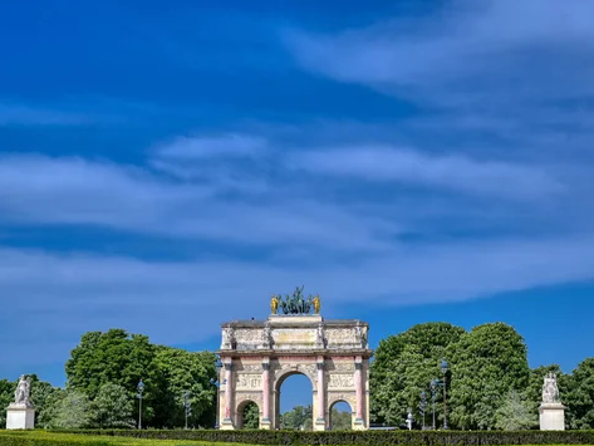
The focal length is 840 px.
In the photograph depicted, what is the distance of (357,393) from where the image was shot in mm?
73712

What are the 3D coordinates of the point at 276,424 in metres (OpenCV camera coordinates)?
(-1.78, 17.83, 74.36)

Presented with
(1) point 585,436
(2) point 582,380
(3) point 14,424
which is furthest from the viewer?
(2) point 582,380

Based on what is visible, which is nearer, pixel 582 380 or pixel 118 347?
pixel 582 380

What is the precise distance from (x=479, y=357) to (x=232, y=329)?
71.2 ft

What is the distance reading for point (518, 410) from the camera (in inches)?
2381

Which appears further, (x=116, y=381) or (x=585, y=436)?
(x=116, y=381)

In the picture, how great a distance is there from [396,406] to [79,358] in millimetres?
30013

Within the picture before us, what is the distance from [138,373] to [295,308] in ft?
49.8

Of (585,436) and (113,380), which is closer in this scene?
(585,436)

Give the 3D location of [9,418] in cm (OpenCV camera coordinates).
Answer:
(-1539, 1049, 4481)

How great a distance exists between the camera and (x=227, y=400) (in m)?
74.2

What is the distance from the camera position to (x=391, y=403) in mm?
79780

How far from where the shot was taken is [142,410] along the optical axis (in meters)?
74.4

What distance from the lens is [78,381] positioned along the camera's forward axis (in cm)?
7387

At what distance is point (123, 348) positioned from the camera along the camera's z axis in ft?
244

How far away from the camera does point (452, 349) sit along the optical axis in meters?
75.2

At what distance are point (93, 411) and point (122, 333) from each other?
1046 centimetres

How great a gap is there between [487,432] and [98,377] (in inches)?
1752

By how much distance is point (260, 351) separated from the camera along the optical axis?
73633 millimetres

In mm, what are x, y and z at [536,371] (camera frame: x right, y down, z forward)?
(18790, 11620, 65776)

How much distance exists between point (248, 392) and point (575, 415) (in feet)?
92.8

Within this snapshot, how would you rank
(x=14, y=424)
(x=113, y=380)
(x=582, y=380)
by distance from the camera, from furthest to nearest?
1. (x=113, y=380)
2. (x=582, y=380)
3. (x=14, y=424)
